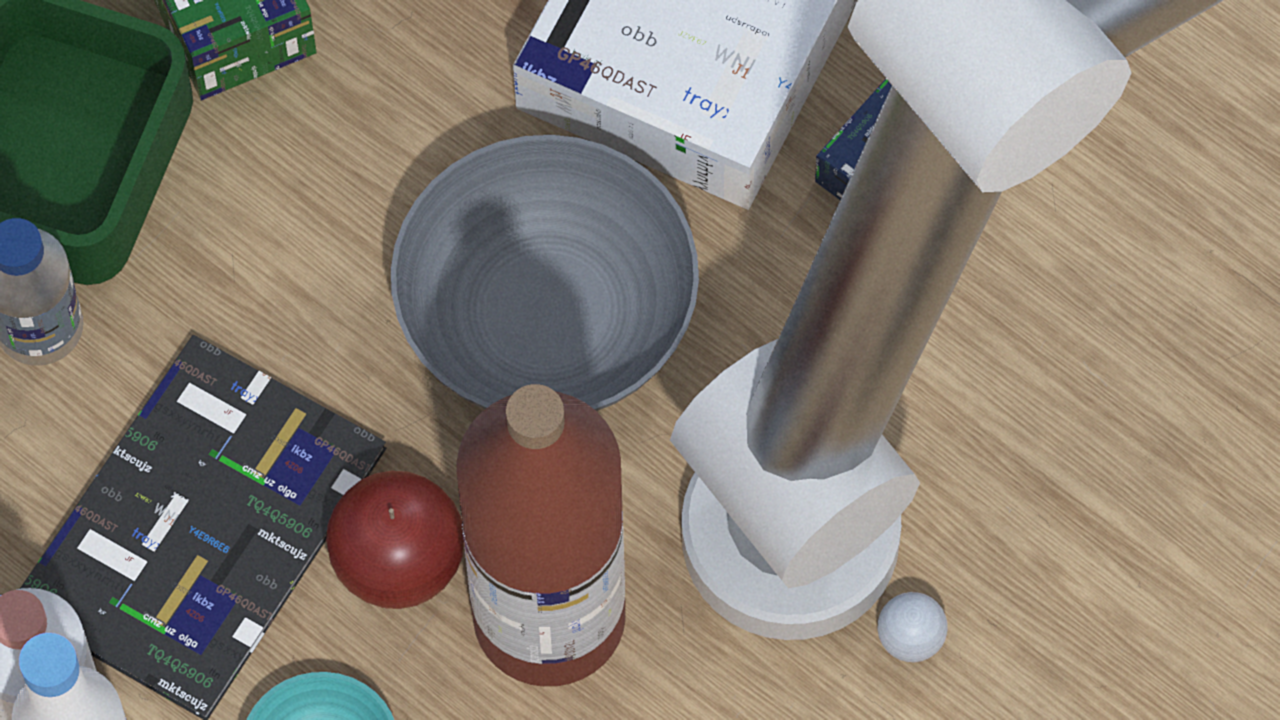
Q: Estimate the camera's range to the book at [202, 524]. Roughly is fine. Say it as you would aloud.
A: ten feet
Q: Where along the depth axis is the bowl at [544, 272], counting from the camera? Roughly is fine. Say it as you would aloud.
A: ten feet
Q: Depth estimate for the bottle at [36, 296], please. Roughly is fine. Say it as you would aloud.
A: ten feet
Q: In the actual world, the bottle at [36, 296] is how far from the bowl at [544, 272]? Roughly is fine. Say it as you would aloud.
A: one foot
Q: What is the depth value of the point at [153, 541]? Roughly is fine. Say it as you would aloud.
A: ten feet
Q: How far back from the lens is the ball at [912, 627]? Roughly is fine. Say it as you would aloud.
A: ten feet
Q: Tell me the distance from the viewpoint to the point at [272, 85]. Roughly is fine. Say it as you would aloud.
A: ten feet
